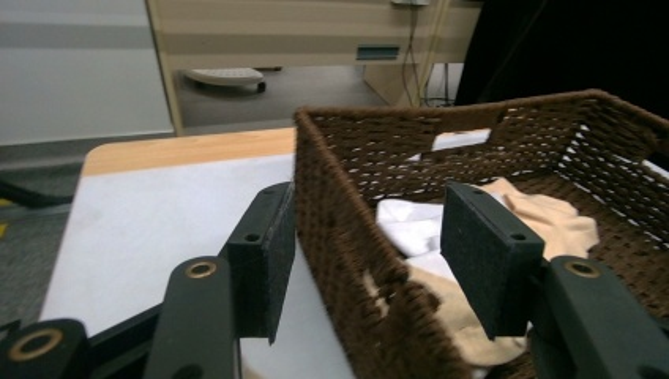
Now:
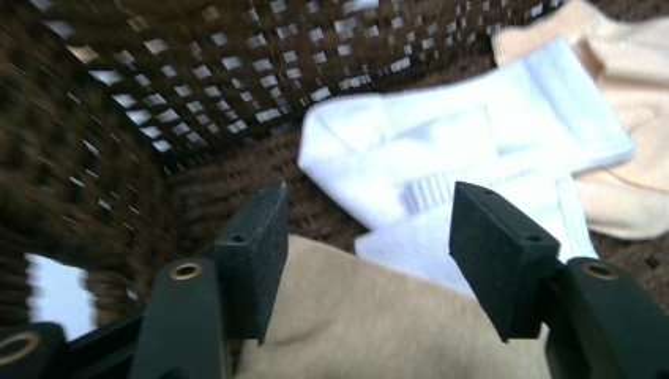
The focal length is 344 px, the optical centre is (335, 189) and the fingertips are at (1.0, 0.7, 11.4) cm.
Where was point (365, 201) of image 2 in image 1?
[408, 244]
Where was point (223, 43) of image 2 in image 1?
[355, 162]
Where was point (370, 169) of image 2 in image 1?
[410, 229]
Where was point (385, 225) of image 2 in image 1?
[418, 255]
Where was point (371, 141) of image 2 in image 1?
[408, 219]
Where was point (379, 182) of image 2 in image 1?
[414, 236]
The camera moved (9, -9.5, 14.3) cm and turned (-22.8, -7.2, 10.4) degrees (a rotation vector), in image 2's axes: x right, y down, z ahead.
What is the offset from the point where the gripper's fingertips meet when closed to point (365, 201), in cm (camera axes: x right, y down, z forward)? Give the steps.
Same point in image 1: (408, 244)
Lens distortion: small
Without the rotation = (408, 244) rotated by (22.8, 7.2, -10.4) degrees = (454, 86)
Parallax in y = 86 - 201 = -115 px
Pixels from centre = 86 - 189 = -103 px
Depth = (focal length * move down - pixels from centre * move ahead) / parallax = (344 * (-9.5) - (-103) * 14.3) / (-115) = (-3268 - (-1472.9)) / (-115) = -1795.1 / (-115) = 15.6 cm
Right of the camera = (x - centre x) * depth / focal length = (365 - 335) * 15.6 / 344 = 1.4 cm
Down from the camera = (y - centre y) * depth / focal length = (201 - 189) * 15.6 / 344 = 0.5 cm
Offset = (right, down, depth) - fingertips = (1.4, 0.5, 15.6) - (1.0, 0.7, 11.4) = (0.4, -0.2, 4.2) cm
Between the fingers? no
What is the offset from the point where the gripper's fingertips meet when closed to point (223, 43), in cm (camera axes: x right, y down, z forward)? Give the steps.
Same point in image 1: (355, 162)
Lens distortion: small
Without the rotation = (355, 162) rotated by (22.8, 7.2, -10.4) degrees = (385, 2)
Parallax in x = 385 - 223 = 162 px
Pixels from centre = 385 - 335 = 50 px
Depth = (focal length * move right - pixels from centre * move ahead) / parallax = (344 * 9 - 50 * 14.3) / 162 = (3096 - 715) / 162 = 2381 / 162 = 14.7 cm
Right of the camera = (x - centre x) * depth / focal length = (223 - 335) * 14.7 / 344 = -4.8 cm
Down from the camera = (y - centre y) * depth / focal length = (43 - 189) * 14.7 / 344 = -6.2 cm
Offset = (right, down, depth) - fingertips = (-4.8, -6.2, 14.7) - (1.0, 0.7, 11.4) = (-5.8, -6.9, 3.3) cm
Between the fingers? no
